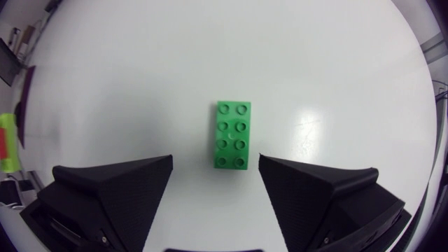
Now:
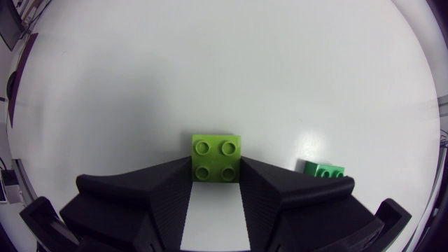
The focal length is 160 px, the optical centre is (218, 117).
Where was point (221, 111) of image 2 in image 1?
[156, 83]
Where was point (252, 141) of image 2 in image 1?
[175, 97]
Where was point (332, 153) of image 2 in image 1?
[246, 96]
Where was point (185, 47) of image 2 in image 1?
[135, 51]
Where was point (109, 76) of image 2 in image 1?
[95, 81]
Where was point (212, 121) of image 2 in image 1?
[151, 90]
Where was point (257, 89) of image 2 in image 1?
[176, 64]
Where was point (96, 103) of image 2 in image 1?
[89, 99]
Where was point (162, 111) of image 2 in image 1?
[125, 92]
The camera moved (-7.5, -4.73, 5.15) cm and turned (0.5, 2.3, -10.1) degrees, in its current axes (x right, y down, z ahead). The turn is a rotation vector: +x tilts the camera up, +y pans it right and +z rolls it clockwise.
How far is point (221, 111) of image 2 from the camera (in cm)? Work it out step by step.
In image 1: (156, 83)
Lens distortion: too large to triangulate
Depth by eye ≈ 12.2 cm
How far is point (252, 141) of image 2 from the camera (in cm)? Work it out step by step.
In image 1: (175, 97)
Lens distortion: small
With the camera's turn undone = (175, 97) rotated by (-0.5, -2.3, 10.1) degrees = (172, 90)
Parallax in x = 172 - 252 = -80 px
Pixels from centre = 172 - 218 = -46 px
Depth = (focal length * move right - pixels from centre * move ahead) / parallax = (160 * (-7.5) - (-46) * 5.15) / (-80) = (-1200 - (-236.9)) / (-80) = -963.1 / (-80) = 12.0 cm
